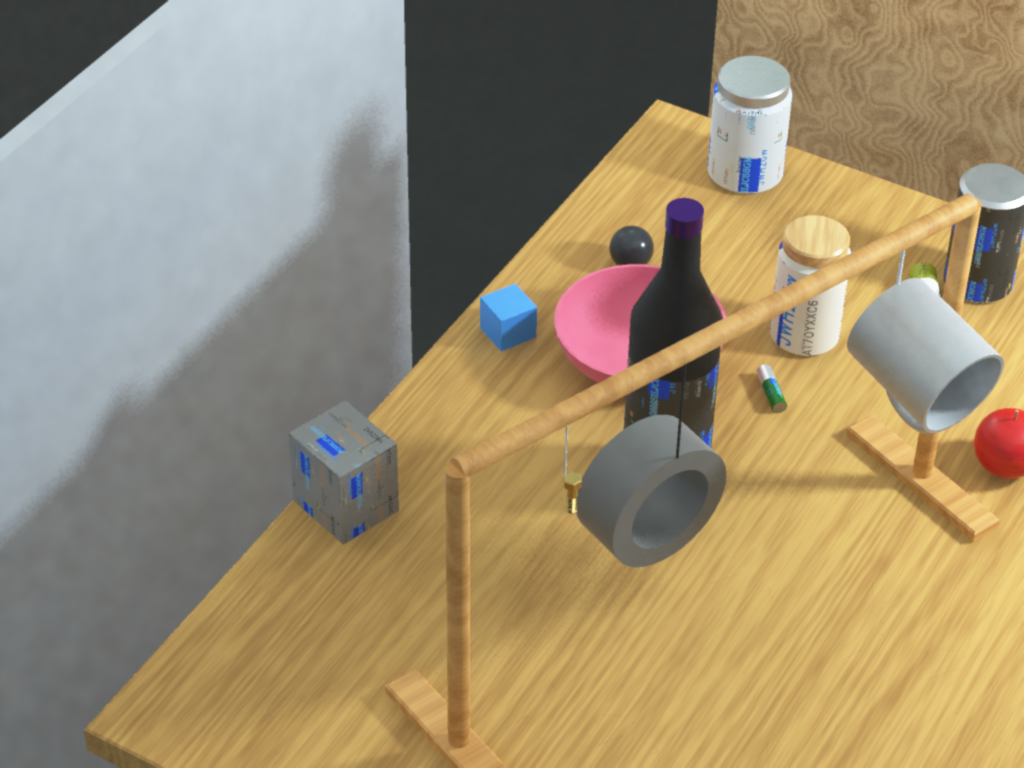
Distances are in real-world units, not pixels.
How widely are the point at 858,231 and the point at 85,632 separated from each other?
89.2cm

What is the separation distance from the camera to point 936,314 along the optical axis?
1.910 metres

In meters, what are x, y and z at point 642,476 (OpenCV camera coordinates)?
(0.099, 0.070, 1.867)

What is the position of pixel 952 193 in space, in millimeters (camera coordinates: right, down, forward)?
(470, -203, 2615)

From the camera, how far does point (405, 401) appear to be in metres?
2.205

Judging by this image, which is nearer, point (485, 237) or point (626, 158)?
point (626, 158)

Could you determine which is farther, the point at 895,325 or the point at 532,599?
the point at 532,599

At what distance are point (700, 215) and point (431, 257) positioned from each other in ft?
5.166

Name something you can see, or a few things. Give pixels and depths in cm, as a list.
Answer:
- can (993, 230): 224.4 cm
- block (508, 317): 223.2 cm

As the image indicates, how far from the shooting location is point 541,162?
3.640 m

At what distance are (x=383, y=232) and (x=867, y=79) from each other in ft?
1.945

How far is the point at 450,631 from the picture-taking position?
1814 mm

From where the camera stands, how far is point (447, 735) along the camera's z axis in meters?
1.915

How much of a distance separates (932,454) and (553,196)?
154.3 cm

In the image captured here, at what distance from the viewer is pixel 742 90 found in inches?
92.48

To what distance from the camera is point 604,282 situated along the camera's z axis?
2.275 m

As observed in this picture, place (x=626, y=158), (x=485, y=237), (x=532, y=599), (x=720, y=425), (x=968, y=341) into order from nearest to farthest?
(x=968, y=341), (x=532, y=599), (x=720, y=425), (x=626, y=158), (x=485, y=237)

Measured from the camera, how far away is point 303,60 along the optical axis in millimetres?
2511
